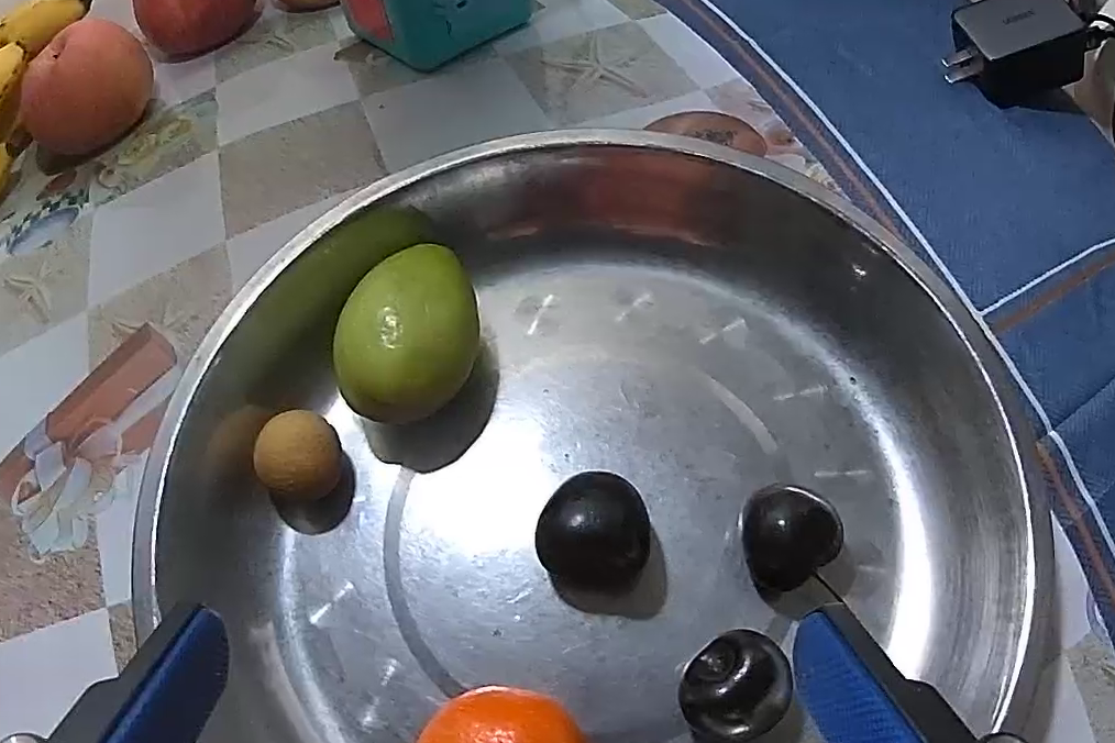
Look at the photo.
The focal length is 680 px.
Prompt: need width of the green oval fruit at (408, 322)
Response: 4 cm

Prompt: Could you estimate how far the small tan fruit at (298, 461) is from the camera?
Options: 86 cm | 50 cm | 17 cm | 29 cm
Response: 17 cm

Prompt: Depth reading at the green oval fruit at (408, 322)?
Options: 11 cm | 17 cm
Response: 17 cm

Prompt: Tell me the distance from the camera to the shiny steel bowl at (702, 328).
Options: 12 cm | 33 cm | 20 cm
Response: 20 cm

